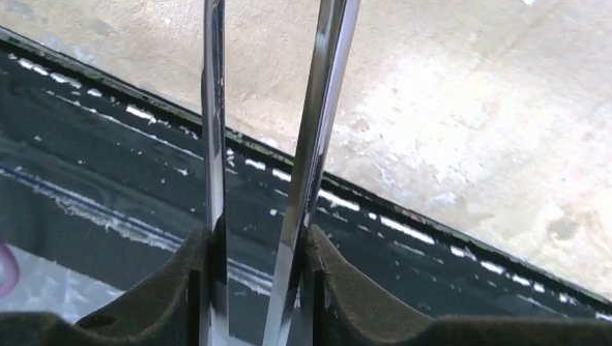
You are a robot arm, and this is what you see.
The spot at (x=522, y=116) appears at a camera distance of 7in.
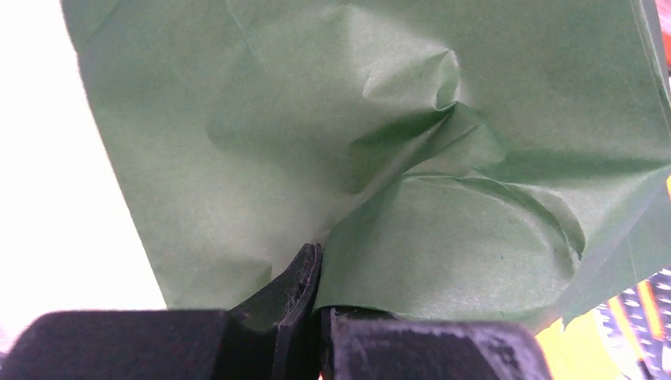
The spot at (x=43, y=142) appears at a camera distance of 10in.
